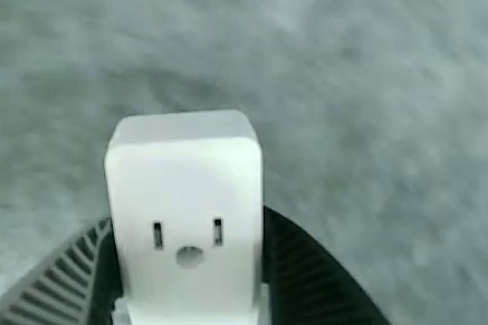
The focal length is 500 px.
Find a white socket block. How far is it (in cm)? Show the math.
Pixel: (183, 172)
Endpoints: (116, 242), (261, 233)
Size in pixels = sqrt((261 - 116)**2 + (242 - 233)**2) = 145 px
Physical size ~ 3.1 cm
Distance = focal length * physical size / size in pixels = 500 * 3.1 / 145 = 10.7 cm
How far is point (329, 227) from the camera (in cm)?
13.8
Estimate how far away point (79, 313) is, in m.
0.09
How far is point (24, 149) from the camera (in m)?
0.14
